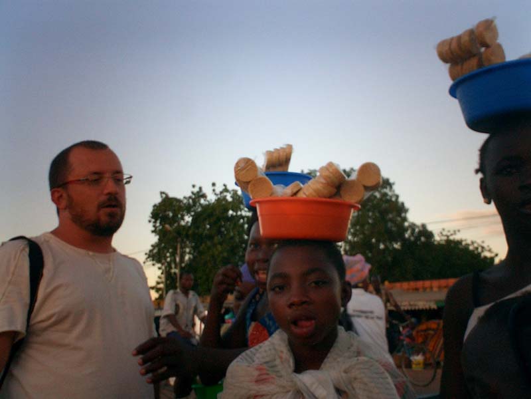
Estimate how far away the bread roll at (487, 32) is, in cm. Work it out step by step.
Edges: (482, 20), (491, 45)
Actual size ≈ 8.0 cm
Apparent size = √((491 - 482)² + (45 - 20)²) = 27 px
Focal length ≈ 560 px
Distance from the camera = focal length · actual size / apparent size = 560 · 8.0 / 27 = 165.9 cm
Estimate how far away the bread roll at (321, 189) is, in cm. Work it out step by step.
Edges: (305, 187), (337, 189)
Actual size ≈ 11.4 cm
Apparent size = √((337 - 305)² + (189 - 187)²) = 32 px
Distance from the camera = focal length · actual size / apparent size = 560 · 11.4 / 32 = 199.5 cm
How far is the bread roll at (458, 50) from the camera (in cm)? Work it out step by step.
Edges: (458, 34), (458, 63)
Actual size ≈ 8.9 cm
Apparent size = 63 - 34 = 29 px
Distance from the camera = focal length · actual size / apparent size = 560 · 8.9 / 29 = 171.9 cm
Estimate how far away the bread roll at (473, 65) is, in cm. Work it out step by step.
Edges: (461, 70), (482, 60)
Actual size ≈ 7.0 cm
Apparent size = √((482 - 461)² + (70 - 60)²) = 23 px
Distance from the camera = focal length · actual size / apparent size = 560 · 7.0 / 23 = 170.4 cm
